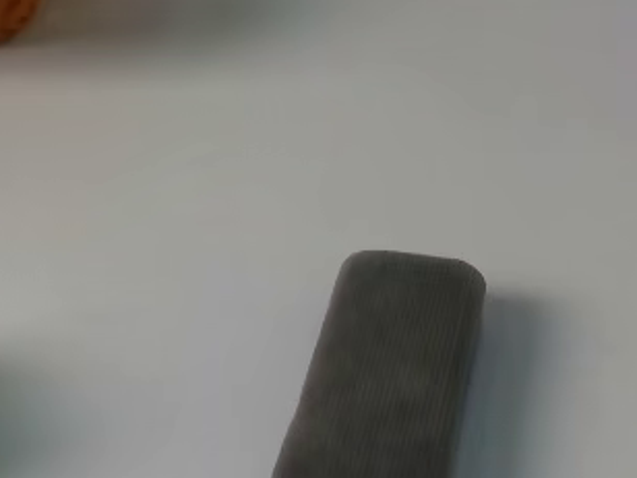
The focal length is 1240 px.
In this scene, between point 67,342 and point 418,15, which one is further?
point 418,15

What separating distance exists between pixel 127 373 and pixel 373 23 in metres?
0.212

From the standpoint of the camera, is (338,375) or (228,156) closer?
(338,375)

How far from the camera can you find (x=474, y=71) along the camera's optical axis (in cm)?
54.7

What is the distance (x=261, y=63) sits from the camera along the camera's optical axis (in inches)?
22.12

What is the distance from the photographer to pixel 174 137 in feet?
1.752

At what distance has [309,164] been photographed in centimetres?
51.7

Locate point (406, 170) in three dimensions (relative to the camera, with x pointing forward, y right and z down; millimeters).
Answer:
(510, 36, -28)

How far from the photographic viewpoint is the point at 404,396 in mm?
407

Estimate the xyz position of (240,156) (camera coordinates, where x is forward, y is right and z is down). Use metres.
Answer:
(0.523, -0.033, -0.035)

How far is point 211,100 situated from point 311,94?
0.044 metres

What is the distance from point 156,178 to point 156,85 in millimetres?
58

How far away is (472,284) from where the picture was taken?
1.425 feet

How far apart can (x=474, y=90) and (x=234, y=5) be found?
0.128 metres

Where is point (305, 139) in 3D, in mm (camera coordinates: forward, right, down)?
(527, -6, -42)

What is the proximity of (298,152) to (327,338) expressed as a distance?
122 mm

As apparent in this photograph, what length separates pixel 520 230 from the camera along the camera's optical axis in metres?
0.484

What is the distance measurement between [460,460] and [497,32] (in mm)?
224

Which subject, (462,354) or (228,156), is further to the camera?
(228,156)

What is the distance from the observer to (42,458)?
0.434 metres

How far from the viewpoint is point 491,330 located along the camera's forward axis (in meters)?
0.454
